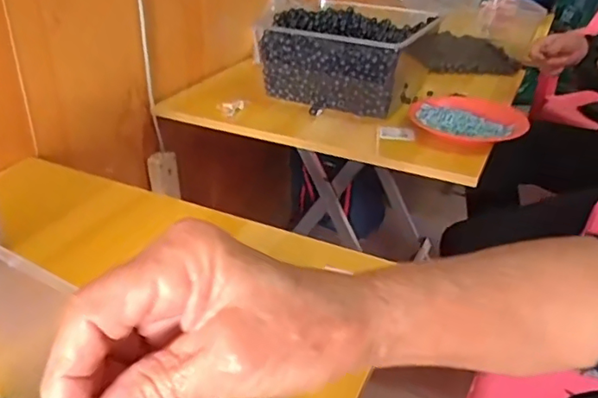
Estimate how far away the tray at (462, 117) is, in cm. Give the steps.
Edge pixels: (409, 112), (528, 128)
Physical span: about 20.8 cm
Apparent span = sqrt((528 - 409)^2 + (128 - 112)^2) = 120 px
Focal length: about 560 px
Depth = focal length * physical span / apparent span = 560 * 20.8 / 120 = 97.1 cm
